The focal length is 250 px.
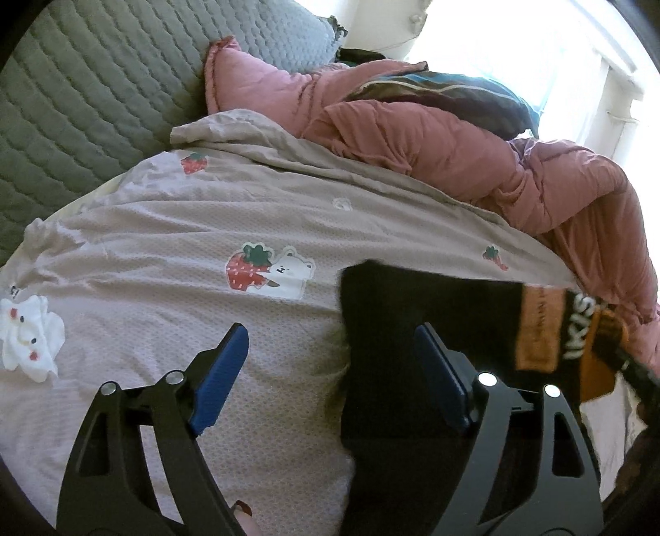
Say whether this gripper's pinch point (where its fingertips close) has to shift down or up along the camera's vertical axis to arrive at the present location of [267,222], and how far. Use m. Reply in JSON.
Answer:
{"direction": "up", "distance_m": 0.087}

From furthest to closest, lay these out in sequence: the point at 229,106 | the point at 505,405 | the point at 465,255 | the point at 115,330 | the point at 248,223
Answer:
the point at 229,106 > the point at 465,255 > the point at 248,223 > the point at 115,330 > the point at 505,405

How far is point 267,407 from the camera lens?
167mm

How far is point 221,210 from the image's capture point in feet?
1.00

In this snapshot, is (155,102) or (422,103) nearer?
(155,102)

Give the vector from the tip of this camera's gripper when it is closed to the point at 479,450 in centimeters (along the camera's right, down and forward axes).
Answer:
(3.7, 1.1, -8.9)

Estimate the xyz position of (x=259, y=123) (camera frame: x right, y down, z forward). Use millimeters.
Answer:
(-140, -281, 441)

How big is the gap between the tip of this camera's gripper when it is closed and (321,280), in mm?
154

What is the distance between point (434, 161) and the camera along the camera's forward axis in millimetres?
456

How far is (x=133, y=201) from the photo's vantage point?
0.26 meters

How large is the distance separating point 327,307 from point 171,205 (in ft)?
0.78

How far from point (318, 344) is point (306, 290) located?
0.208 ft

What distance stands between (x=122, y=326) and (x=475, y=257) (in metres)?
0.50

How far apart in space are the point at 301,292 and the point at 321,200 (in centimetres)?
19.7

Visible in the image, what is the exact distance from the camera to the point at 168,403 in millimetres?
57

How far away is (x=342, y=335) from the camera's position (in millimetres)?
238

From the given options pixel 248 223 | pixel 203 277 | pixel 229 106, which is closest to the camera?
pixel 203 277

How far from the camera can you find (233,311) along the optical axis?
223 mm

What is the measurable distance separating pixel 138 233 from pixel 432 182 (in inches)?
20.43

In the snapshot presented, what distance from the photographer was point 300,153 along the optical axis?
0.46m

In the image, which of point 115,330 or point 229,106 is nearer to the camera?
point 115,330

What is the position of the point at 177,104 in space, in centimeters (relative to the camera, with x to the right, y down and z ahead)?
(-34.9, -36.4, 42.3)

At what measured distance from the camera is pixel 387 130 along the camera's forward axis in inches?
16.83

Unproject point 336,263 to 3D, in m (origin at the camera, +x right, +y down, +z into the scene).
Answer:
(0.008, 0.000, 0.308)

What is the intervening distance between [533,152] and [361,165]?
0.47 metres

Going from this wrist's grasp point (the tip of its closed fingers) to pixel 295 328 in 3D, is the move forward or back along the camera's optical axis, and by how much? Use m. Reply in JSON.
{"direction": "forward", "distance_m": 0.099}
